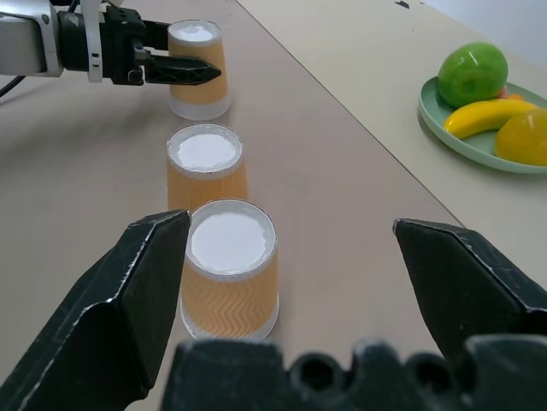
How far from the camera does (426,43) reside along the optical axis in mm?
605

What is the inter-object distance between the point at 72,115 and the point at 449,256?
16.32 inches

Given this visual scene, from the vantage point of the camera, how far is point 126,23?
29.7 cm

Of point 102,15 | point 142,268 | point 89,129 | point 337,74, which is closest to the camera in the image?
point 142,268

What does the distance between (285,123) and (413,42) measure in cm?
36.6

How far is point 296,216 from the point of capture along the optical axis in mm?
307

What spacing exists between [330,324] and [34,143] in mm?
333

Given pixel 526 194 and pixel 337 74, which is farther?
pixel 337 74

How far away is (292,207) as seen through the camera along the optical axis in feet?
1.029

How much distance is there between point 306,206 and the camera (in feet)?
1.036

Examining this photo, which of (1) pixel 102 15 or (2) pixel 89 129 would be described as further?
(2) pixel 89 129

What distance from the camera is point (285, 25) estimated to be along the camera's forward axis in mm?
607

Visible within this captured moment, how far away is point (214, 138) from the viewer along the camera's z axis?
0.811 feet

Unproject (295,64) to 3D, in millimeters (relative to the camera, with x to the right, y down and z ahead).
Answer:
(38, -211, 507)

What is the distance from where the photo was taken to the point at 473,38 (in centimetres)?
63.7

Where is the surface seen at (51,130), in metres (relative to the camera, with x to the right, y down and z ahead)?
(-0.231, -0.079, 0.354)

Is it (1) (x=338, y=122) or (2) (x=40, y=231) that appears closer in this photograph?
(2) (x=40, y=231)

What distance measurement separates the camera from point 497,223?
1.047 feet

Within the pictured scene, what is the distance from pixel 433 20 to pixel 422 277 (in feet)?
2.568

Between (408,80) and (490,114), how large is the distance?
0.468 ft

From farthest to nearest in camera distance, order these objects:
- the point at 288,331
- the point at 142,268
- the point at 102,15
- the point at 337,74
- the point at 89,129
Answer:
1. the point at 337,74
2. the point at 89,129
3. the point at 102,15
4. the point at 288,331
5. the point at 142,268

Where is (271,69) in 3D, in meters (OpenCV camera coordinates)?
(0.002, -0.196, 0.490)

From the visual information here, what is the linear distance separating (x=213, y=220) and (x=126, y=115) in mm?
258
